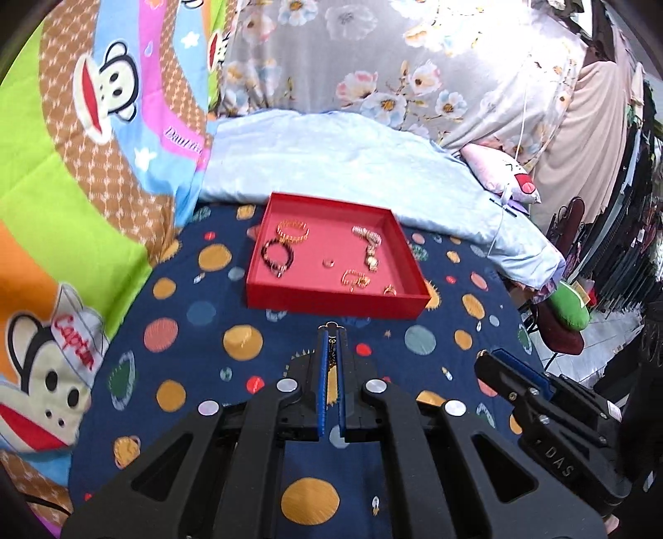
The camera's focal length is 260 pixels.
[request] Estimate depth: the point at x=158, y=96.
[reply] 403 mm.
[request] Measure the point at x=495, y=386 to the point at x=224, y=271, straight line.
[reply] 358 mm.
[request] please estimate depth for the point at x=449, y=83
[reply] 882 mm.
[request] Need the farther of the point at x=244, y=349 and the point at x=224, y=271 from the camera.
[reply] The point at x=224, y=271.
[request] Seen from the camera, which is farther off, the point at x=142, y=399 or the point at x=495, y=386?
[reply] The point at x=142, y=399.
